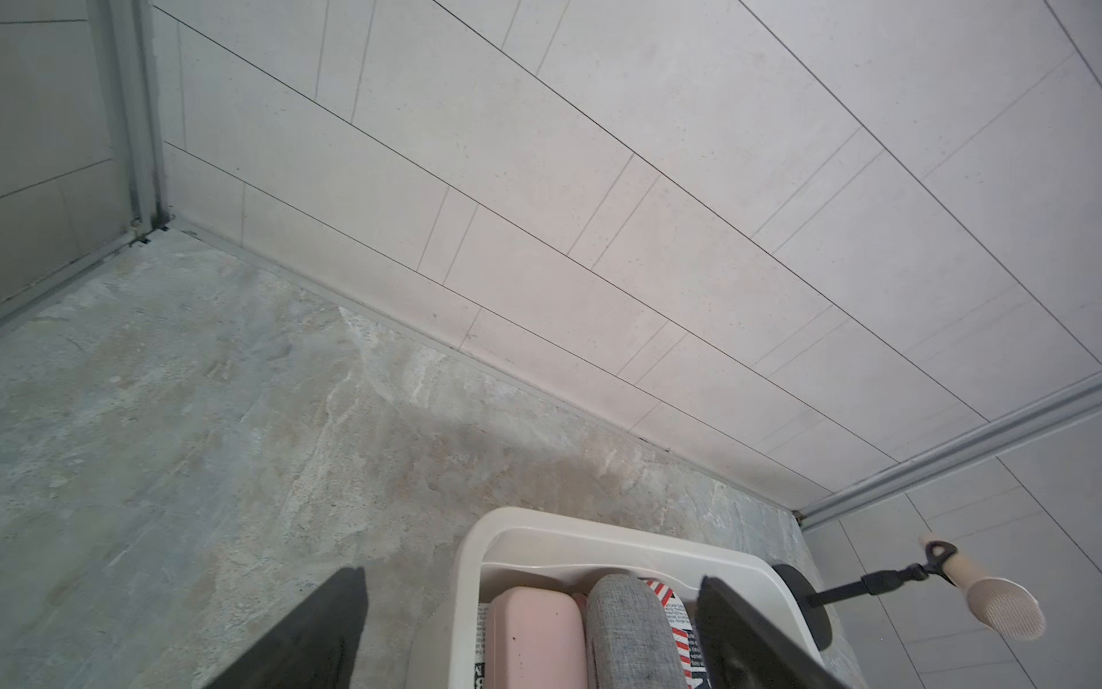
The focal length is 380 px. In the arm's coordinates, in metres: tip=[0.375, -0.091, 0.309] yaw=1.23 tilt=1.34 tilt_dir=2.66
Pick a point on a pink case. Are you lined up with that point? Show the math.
Pink case: pixel (534, 618)
Going straight down, the gripper lands: below the picture
Error right in the picture ≈ 0.094 m
Error up in the picture ≈ 0.045 m
Picture right, in the arm's axes = (cos(yaw), sin(yaw)) = (cos(1.23), sin(1.23)) = (0.334, 0.942)
Picture up, in the arm's axes = (-sin(yaw), cos(yaw)) = (-0.942, 0.334)
Move = error right × picture right + error up × picture up = 0.094 × (0.334, 0.942) + 0.045 × (-0.942, 0.334) = (-0.011, 0.104) m
New position = tip + move = (0.375, -0.091) + (-0.011, 0.104) = (0.364, 0.013) m
Distance to move = √((-0.011)² + 0.104²) = 0.105 m
Lined up (within 0.02 m)? 0.105 ≥ 0.02, so no
